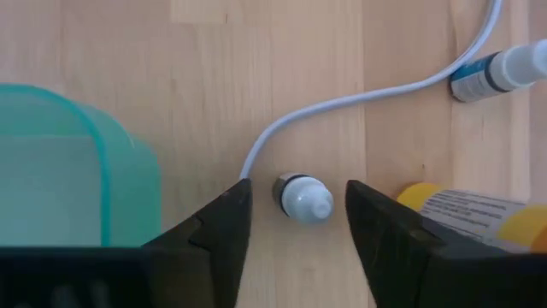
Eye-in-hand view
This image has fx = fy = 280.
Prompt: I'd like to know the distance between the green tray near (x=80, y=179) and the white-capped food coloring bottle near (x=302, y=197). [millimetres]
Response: I'd say 101 mm.

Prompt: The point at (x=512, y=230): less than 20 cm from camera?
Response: yes

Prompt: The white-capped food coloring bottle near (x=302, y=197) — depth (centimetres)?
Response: It's about 9.7 cm away.

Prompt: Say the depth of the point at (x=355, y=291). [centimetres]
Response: That's 14.1 cm.

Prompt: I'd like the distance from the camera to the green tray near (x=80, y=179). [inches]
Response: Maybe 4.9 in.

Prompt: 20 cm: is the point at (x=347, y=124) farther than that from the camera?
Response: no

